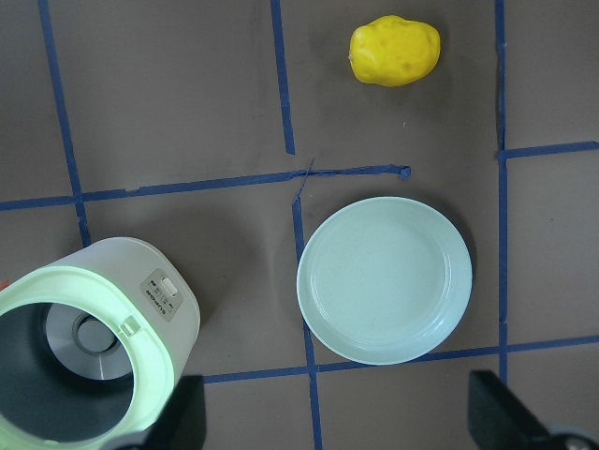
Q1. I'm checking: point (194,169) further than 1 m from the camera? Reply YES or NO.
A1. NO

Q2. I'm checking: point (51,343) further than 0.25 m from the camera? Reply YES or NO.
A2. YES

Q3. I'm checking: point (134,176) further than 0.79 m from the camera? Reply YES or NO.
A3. NO

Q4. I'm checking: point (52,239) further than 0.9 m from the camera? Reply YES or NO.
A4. NO

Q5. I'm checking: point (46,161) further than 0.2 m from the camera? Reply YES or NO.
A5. YES

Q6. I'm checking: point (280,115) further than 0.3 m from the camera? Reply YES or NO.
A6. YES

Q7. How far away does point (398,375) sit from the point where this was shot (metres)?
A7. 0.542 m

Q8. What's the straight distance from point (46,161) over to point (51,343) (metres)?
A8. 0.199 m

